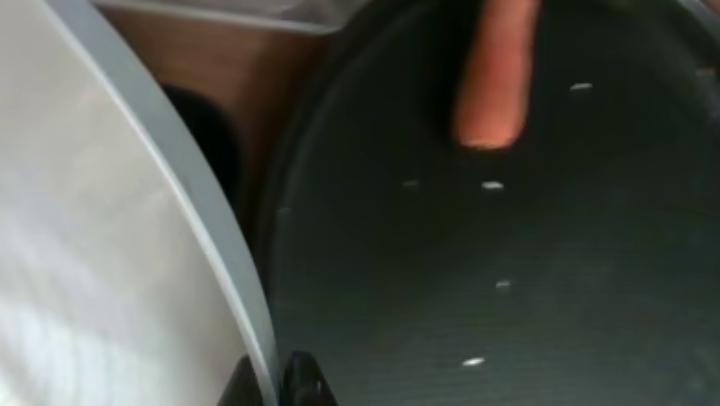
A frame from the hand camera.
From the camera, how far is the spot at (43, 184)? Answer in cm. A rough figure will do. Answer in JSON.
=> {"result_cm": 10}
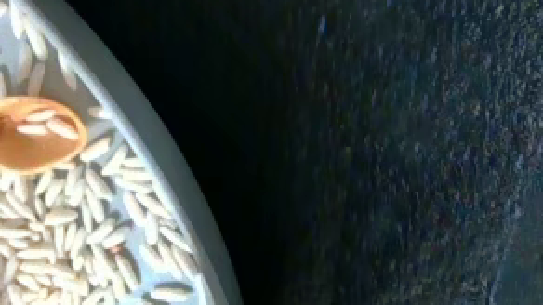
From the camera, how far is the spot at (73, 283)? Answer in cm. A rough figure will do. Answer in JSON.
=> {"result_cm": 11}
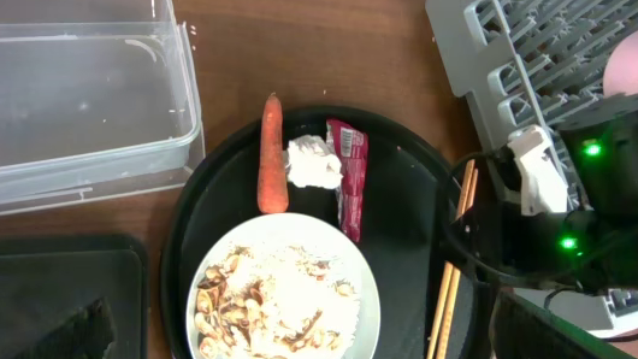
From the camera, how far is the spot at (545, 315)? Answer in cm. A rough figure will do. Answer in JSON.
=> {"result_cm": 8}
